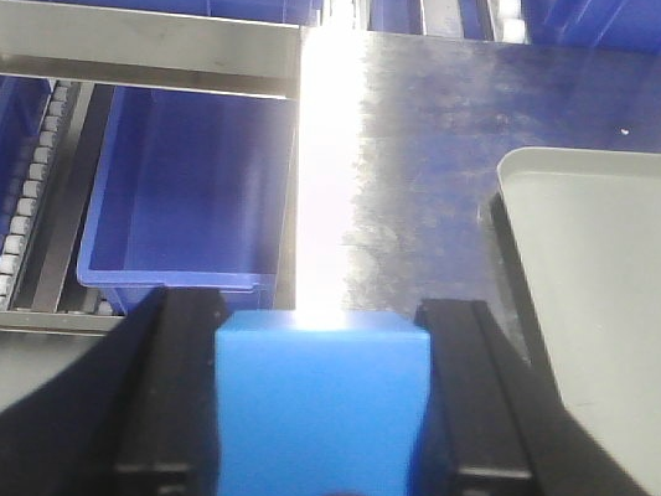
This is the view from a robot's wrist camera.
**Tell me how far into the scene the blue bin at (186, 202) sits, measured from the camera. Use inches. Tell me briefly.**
The depth is 42.1 inches.

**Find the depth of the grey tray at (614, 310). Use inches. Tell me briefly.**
It's 14.8 inches away.

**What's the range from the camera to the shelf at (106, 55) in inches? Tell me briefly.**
Somewhere near 22.2 inches.

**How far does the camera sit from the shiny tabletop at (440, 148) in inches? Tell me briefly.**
I'd estimate 17.8 inches.

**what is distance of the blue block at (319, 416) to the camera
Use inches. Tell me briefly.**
I'd say 3.6 inches.

